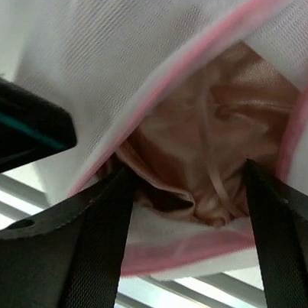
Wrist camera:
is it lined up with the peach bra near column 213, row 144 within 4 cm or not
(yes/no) Yes
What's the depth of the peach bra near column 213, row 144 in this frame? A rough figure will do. ~14 cm
